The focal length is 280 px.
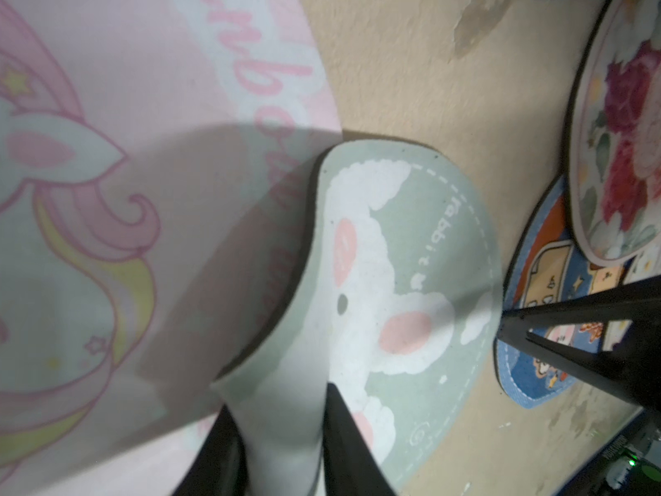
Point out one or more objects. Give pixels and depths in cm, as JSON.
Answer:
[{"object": "pink unicorn coaster", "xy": [38, 215], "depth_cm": 5.7}, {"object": "pale green coaster", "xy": [402, 278], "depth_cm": 12.0}]

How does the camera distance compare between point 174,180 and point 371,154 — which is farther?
point 371,154

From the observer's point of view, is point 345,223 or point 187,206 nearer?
point 187,206

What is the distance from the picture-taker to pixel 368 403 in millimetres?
130

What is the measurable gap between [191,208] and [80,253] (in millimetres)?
29

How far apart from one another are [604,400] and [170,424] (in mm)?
383

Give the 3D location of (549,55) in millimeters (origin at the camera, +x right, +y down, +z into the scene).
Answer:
(97, -81, 135)

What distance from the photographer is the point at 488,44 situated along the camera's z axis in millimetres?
115

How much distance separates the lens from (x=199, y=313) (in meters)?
0.084

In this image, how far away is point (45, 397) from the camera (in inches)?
2.66

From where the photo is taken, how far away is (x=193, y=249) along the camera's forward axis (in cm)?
7.8

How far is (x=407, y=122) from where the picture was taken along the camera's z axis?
105 mm

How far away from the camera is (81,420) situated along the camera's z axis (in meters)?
0.074

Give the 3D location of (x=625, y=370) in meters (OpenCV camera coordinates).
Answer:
(0.150, 0.059, 0.164)

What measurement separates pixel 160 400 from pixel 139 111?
0.081 metres

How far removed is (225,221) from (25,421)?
0.244 ft

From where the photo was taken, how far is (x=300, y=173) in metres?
0.088

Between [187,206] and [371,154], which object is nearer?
[187,206]
